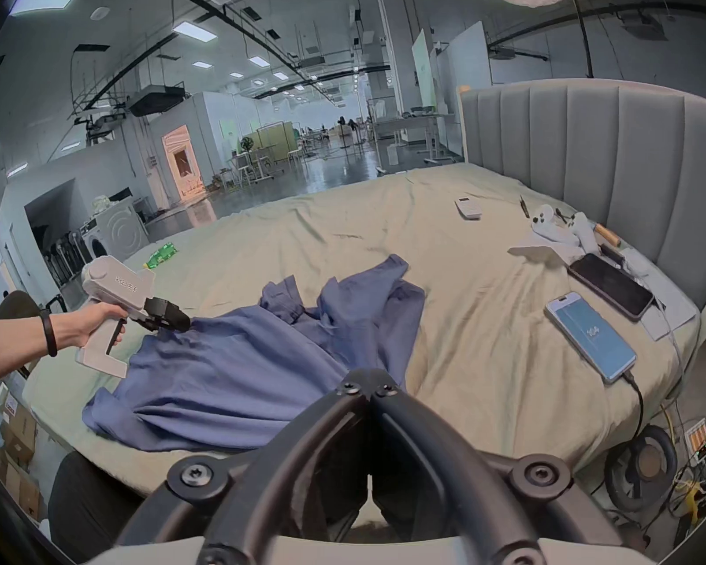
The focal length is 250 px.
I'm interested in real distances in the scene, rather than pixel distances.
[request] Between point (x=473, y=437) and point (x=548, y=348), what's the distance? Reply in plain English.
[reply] Somewhere around 150 mm.
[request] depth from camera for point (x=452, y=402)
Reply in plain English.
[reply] 234 mm or so.
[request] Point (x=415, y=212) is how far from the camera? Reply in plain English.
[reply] 650 mm, roughly.
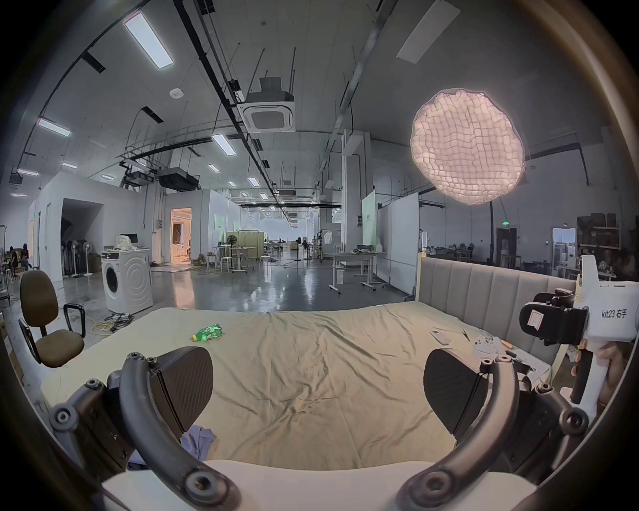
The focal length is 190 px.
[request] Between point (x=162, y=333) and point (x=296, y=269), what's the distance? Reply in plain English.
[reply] Somewhere around 5264 mm.
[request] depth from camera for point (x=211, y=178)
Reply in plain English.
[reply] 6569 mm or so.
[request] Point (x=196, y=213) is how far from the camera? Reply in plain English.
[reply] 6123 mm, roughly.
